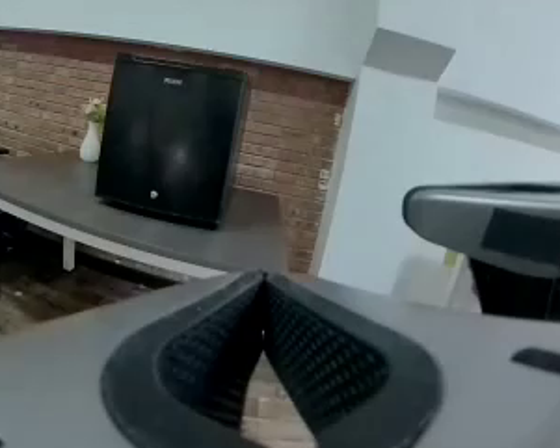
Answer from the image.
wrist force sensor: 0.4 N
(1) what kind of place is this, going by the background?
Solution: An indoor room with a brick wall, pale painted walls and a long grey-topped table.
(2) Is the point at [363, 71] in excess of 9.4 ft from the lens? (yes/no)
Solution: no
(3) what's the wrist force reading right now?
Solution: The wrist force sensor reads 0.4 N.
(4) Is the fridge @ [164, 142] less than 1.4 ft from the camera? (yes/no)
Solution: no
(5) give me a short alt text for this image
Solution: Wrist camera view past dark gripper fingers towards a black appliance and a white vase against a brick wall.
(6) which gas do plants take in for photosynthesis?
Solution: Carbon dioxide
(7) Estimate depth: the point at [449, 127]. (Unit: feet)
Solution: 4.6 ft
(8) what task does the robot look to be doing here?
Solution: Unclear, nothing is being held
(9) Depth check: which is nearer the camera, the point at [207, 21] or the point at [73, 95]?
Solution: the point at [207, 21]
